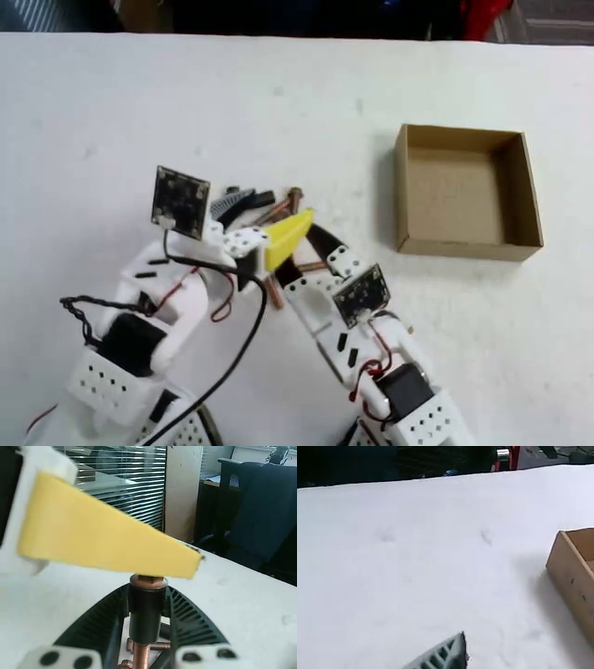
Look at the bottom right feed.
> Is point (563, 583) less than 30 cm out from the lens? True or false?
False.
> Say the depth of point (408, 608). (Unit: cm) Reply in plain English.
It's roughly 39.6 cm from the lens.
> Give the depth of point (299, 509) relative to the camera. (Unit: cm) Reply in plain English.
50.9 cm or so.
